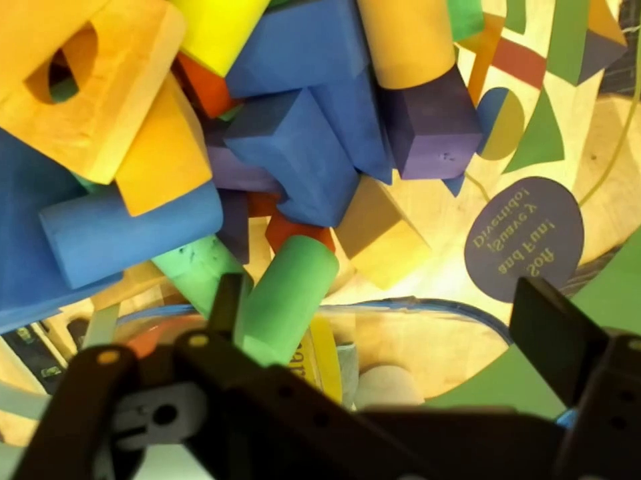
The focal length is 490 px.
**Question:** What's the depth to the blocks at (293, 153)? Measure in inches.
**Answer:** approximately 9.7 in

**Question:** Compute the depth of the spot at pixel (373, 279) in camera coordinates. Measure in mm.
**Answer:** approximately 281 mm

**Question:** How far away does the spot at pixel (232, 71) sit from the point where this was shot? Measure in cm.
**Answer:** approximately 24.8 cm

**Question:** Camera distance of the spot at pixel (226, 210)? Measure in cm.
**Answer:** approximately 30.6 cm

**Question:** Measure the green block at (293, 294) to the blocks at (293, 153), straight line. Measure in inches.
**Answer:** approximately 3.0 in

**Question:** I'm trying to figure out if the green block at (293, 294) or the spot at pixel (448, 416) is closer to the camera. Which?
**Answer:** the spot at pixel (448, 416)

